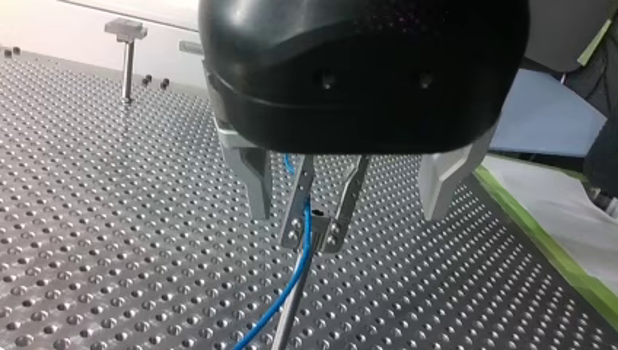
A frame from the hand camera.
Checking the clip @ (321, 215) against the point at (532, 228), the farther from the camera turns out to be the point at (532, 228).
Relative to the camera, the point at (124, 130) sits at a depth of 21.6 inches.
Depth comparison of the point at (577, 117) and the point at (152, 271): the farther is the point at (577, 117).
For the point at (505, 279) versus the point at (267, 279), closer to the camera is the point at (267, 279).
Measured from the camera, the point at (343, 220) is 8.3 inches away.
